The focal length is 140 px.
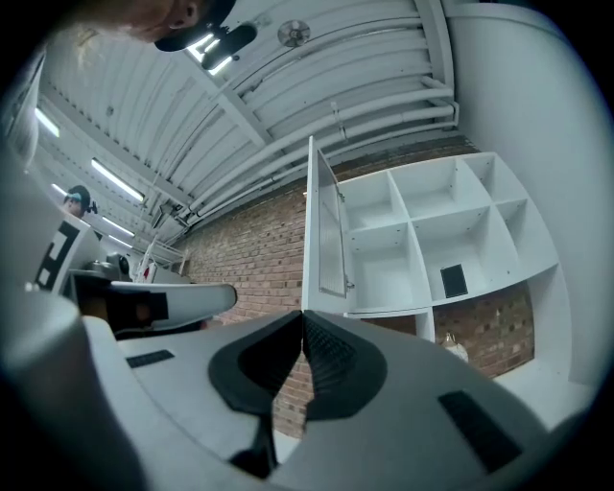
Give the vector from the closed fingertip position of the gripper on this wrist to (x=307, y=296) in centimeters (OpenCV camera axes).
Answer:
(0.8, 4.6, 14.6)

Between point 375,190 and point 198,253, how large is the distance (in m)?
2.452

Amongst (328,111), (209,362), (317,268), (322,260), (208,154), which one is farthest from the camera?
(208,154)

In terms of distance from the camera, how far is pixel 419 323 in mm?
442

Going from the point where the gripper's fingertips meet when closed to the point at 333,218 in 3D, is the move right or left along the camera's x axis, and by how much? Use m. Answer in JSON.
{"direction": "right", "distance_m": 0.101}

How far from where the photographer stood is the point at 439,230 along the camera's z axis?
519 mm

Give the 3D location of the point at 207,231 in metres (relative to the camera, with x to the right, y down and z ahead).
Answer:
(-1.608, -0.172, 2.083)

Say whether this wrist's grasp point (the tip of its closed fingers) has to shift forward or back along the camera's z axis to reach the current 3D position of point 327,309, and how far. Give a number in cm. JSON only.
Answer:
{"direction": "forward", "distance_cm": 21.1}

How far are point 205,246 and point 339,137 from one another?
2.165m

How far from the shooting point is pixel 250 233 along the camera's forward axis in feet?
4.740

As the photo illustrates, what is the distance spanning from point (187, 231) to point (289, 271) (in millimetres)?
3025

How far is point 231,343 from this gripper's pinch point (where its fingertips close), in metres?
0.061

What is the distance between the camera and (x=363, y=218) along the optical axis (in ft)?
2.749

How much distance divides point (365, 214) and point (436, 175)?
0.466m

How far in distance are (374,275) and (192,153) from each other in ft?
7.890

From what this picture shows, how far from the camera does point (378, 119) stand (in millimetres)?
836

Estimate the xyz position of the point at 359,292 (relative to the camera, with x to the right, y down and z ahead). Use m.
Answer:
(0.260, 0.252, 0.673)

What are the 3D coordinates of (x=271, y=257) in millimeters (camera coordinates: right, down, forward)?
(-294, 126, 1165)

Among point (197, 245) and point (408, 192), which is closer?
point (408, 192)

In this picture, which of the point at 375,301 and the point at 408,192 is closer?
the point at 375,301

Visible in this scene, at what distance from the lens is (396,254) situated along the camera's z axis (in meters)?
0.660

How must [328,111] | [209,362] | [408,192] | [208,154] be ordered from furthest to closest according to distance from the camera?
[208,154], [328,111], [408,192], [209,362]

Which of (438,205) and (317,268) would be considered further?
(438,205)

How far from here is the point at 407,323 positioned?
530 millimetres

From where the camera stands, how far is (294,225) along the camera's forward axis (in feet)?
3.912

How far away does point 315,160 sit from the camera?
1.521 ft

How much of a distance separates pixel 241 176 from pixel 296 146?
2.424ft
